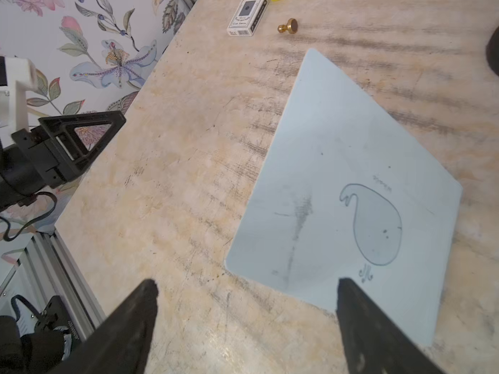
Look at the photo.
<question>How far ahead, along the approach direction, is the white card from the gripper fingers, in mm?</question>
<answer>79 mm</answer>
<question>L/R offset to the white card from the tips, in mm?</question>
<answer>Right: 76 mm</answer>
